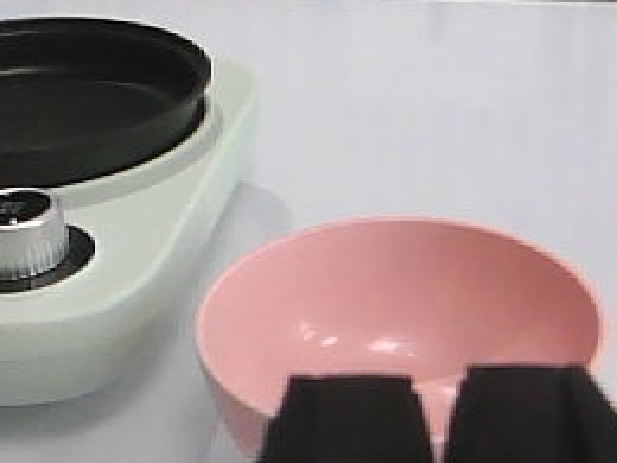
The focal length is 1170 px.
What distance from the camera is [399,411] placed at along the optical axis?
0.335 ft

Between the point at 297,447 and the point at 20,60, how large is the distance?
1.694 feet

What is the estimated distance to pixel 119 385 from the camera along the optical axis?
45.0 cm

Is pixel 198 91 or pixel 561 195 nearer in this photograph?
pixel 198 91

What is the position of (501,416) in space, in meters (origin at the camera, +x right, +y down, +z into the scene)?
(0.017, 0.016, 0.104)

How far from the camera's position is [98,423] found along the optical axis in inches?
16.97

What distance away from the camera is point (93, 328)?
0.390m

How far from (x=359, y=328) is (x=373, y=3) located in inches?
19.48

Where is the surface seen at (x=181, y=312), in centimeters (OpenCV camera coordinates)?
(-5.2, 3.3, 49.2)

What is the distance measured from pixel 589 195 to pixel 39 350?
30.6 centimetres

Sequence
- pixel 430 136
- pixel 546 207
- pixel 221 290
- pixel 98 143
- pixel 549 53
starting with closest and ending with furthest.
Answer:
pixel 221 290 → pixel 98 143 → pixel 546 207 → pixel 430 136 → pixel 549 53

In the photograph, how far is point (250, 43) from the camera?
79.4 cm

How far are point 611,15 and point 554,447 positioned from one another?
789mm

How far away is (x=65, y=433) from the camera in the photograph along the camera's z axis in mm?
428

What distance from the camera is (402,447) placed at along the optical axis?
97 mm

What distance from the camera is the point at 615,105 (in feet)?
2.258

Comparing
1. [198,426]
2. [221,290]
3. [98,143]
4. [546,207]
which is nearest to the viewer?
[221,290]

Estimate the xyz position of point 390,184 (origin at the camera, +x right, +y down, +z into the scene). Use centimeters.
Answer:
(4.2, -2.4, 59.9)

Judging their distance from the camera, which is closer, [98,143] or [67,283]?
[67,283]

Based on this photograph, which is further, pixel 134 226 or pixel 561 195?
pixel 561 195

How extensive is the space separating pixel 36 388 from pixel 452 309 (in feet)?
0.478

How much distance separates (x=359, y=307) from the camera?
42.9 cm
